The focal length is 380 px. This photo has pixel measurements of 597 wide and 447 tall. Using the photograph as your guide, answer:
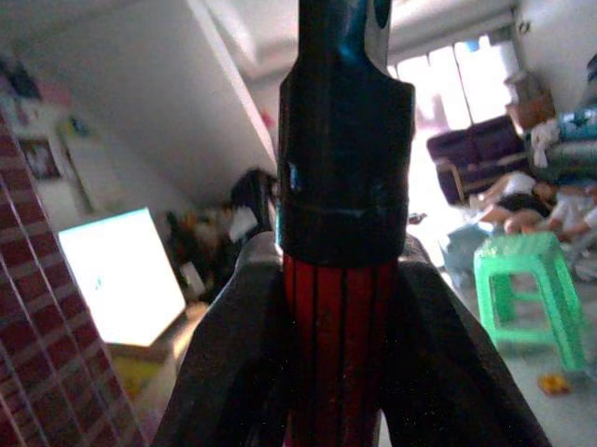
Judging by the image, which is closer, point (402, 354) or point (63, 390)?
point (402, 354)

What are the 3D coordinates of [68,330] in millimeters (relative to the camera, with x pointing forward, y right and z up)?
(547, -334, -153)

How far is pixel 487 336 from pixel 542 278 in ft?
4.692

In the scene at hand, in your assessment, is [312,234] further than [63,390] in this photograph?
No

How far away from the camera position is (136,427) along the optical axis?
63.0 cm

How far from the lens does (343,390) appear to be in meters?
0.070

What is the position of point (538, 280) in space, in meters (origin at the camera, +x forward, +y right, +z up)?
(1.271, 0.797, -0.191)

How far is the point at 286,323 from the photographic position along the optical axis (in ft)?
0.216

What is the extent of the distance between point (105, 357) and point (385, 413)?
2.143ft

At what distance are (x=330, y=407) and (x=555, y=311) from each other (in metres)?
1.471

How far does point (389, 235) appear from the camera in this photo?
6.2cm

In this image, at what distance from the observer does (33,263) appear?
523mm

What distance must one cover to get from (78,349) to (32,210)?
212mm

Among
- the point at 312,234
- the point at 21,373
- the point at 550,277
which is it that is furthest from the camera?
the point at 550,277

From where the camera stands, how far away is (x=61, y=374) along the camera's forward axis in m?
0.511

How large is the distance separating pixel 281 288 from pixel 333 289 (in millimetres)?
10

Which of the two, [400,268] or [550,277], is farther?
[550,277]

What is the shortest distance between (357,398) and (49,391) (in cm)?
56.1

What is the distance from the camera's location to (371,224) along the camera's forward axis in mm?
60

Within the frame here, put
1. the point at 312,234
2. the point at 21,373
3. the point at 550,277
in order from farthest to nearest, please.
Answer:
the point at 550,277 → the point at 21,373 → the point at 312,234

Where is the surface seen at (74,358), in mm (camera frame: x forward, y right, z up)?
(541, -323, -193)

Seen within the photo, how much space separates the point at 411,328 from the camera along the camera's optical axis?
0.201 feet

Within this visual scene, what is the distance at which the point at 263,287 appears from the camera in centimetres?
6.7
